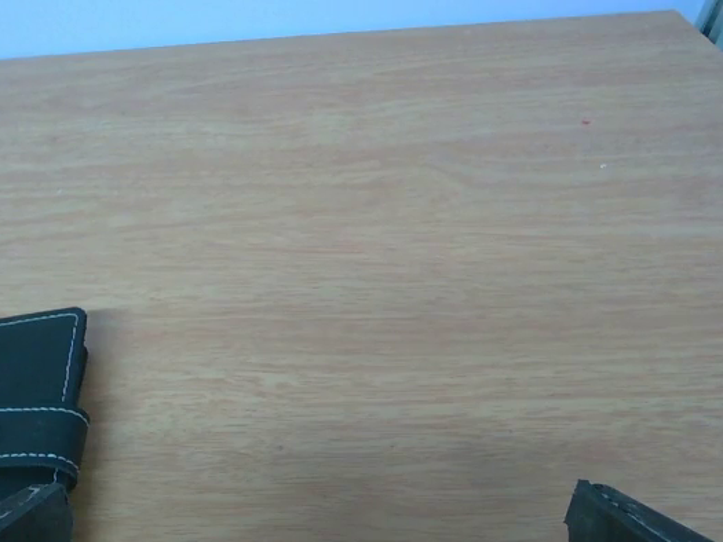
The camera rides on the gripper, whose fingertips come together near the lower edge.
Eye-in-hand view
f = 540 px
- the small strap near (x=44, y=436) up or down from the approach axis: Down
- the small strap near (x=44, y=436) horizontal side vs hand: Left
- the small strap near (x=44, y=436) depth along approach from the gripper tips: 60 millimeters
